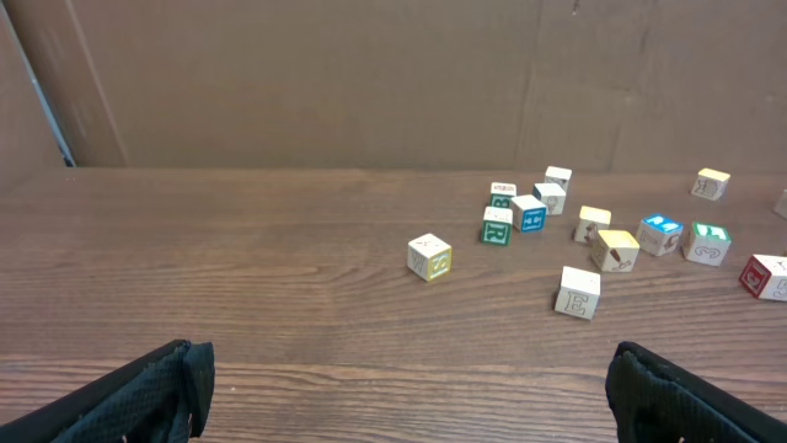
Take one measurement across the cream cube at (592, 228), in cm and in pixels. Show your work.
Actual span ≈ 3.8 cm
Edges: (588, 243), (597, 210)
Apparent span = √((597 − 588)² + (243 − 210)²) = 34 px
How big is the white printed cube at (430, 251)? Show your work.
Actual span ≈ 4.5 cm
Edges: (430, 234), (430, 279)
Apparent span = 279 − 234 = 45 px
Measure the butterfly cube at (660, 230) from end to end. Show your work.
Actual span ≈ 4.0 cm
Edges: (651, 252), (666, 217)
Apparent span = √((666 − 651)² + (252 − 217)²) = 38 px
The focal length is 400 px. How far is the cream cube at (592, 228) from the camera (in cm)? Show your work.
Distance from the camera = focal length × actual span / apparent span = 400 × 3.8 / 34 = 44.7 cm
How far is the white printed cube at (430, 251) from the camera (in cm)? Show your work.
Distance from the camera = focal length × actual span / apparent span = 400 × 4.5 / 45 = 40.0 cm
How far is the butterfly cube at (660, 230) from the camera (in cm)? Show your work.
Distance from the camera = focal length × actual span / apparent span = 400 × 4.0 / 38 = 42.1 cm
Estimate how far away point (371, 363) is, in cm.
30.2
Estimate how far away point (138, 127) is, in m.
0.663
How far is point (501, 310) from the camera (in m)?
0.351
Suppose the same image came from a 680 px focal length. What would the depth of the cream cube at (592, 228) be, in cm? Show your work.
Distance from the camera = focal length × actual span / apparent span = 680 × 3.8 / 34 = 76.0 cm
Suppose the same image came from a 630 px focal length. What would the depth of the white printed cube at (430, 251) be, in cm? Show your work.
Distance from the camera = focal length × actual span / apparent span = 630 × 4.5 / 45 = 63.0 cm
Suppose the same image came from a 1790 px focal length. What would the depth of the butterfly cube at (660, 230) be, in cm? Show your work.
Distance from the camera = focal length × actual span / apparent span = 1790 × 4.0 / 38 = 188.4 cm
